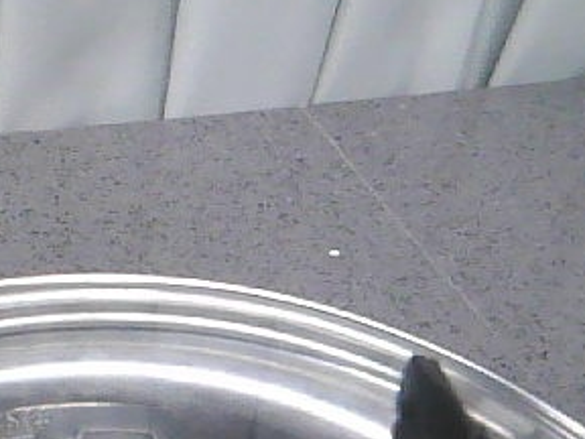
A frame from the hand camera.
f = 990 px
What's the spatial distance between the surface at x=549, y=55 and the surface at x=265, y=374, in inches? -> About 19.2 inches apart.
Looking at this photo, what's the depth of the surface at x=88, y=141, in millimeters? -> Looks like 508 millimeters.
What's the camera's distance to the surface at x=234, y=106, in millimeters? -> 558 millimeters, roughly.
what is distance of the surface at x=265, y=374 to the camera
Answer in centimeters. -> Somewhere near 21.3 centimeters.
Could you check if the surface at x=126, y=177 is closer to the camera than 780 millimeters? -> Yes
